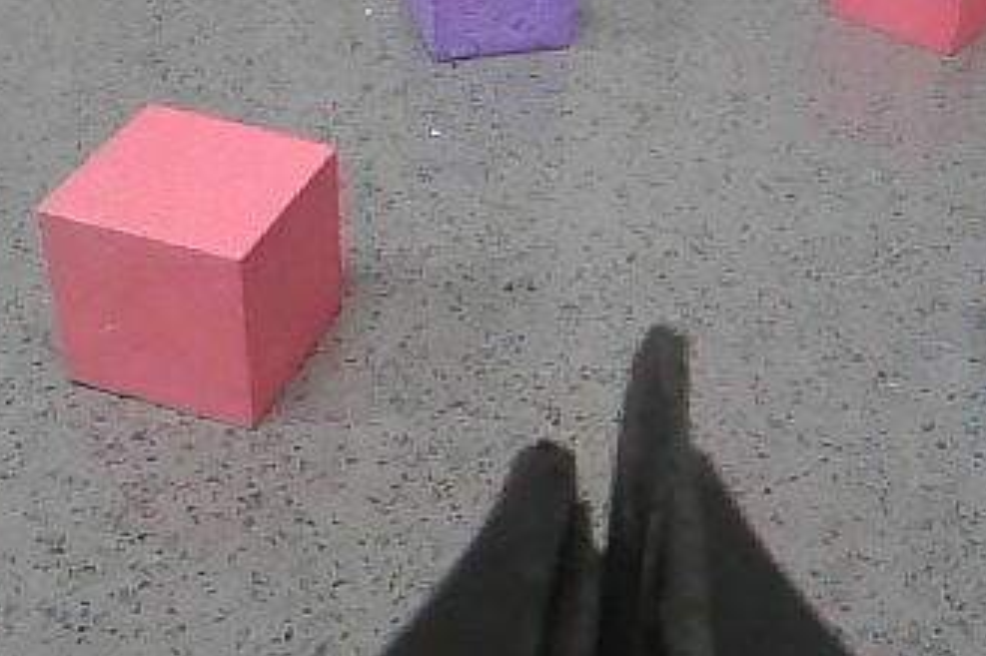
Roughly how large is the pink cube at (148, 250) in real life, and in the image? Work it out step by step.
Physical span ≈ 9.1 cm
Endpoints: (39, 223), (339, 298)
Span in pixels = √((339 − 39)² + (298 − 223)²) = 309 px
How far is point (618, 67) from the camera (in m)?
0.606
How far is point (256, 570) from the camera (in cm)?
37.7
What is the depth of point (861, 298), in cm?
48.6
